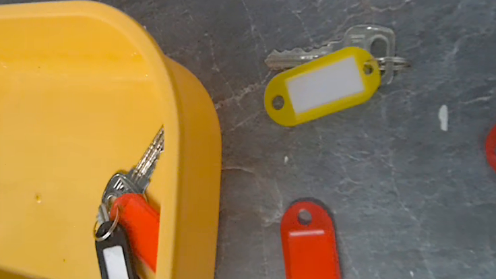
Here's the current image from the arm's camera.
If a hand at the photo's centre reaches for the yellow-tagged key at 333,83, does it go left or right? Right
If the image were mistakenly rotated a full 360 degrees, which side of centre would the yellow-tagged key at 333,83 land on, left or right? Right
